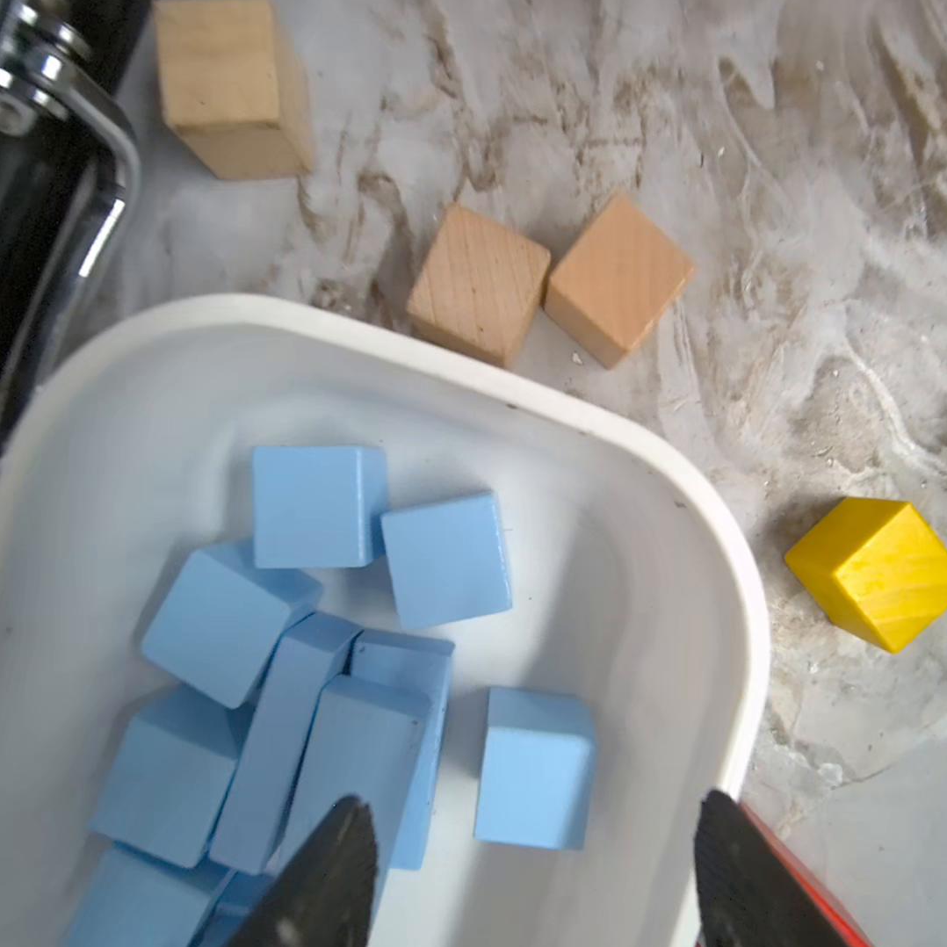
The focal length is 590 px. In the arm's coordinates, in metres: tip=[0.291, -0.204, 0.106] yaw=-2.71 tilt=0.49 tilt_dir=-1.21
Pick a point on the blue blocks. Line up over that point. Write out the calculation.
Blue blocks: at (321, 504)
Where the gripper would land: (527, 659)
Error right in the picture ≈ -0.054 m
Error up in the picture ≈ 0.046 m
Picture right, in the arm's axes = (cos(yaw), sin(yaw)) = (cos(-2.71), sin(-2.71)) = (-0.908, -0.418)
Picture up, in the arm's axes = (-sin(yaw), cos(yaw)) = (0.418, -0.908)
Move = error right × picture right + error up × picture up = -0.054 × (-0.908, -0.418) + 0.046 × (0.418, -0.908) = (0.068, -0.019) m
Goal = tip + move = (0.291, -0.204) + (0.068, -0.019) = (0.359, -0.223) m
Distance to move = √(0.068² + (-0.019)²) = 0.071 m
Lined up before the move (within 0.02 m)? 0.071 ≥ 0.02, so no
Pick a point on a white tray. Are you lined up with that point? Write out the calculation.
White tray: at (733, 579)
Where the gripper would land: (527, 659)
Error right in the picture ≈ 0.043 m
Error up in the picture ≈ 0.031 m
Picture right, in the arm's axes = (cos(yaw), sin(yaw)) = (cos(-2.71), sin(-2.71)) = (-0.908, -0.418)
Picture up, in the arm's axes = (-sin(yaw), cos(yaw)) = (0.418, -0.908)
Move = error right × picture right + error up × picture up = 0.043 × (-0.908, -0.418) + 0.031 × (0.418, -0.908) = (-0.026, -0.046) m
Goal = tip + move = (0.291, -0.204) + (-0.026, -0.046) = (0.265, -0.250) m
Distance to move = √((-0.026)² + (-0.046)²) = 0.053 m
Lined up (within 0.02 m)? 0.053 ≥ 0.02, so no
